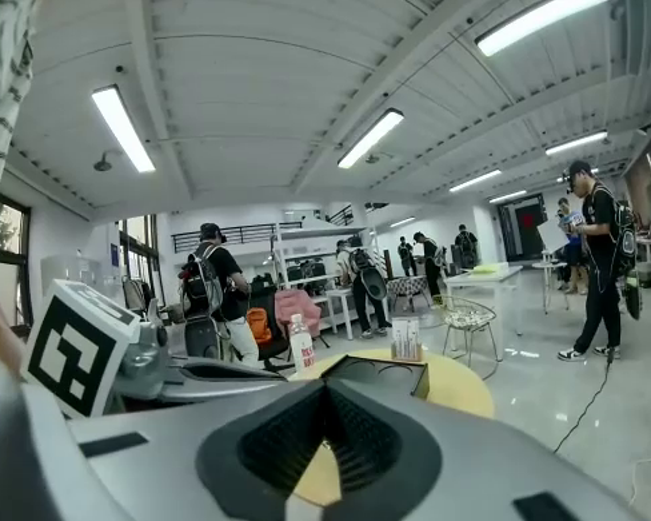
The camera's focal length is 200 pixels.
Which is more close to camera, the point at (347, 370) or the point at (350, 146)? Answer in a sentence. It looks like the point at (347, 370) is nearer.
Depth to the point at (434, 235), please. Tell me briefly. 4.60 meters, roughly.
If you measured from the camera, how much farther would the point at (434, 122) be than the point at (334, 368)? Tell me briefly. Close to 1.86 meters.
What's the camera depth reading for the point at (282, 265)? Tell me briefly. Depth: 3.13 meters.
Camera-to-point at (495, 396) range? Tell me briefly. About 0.99 meters from the camera.
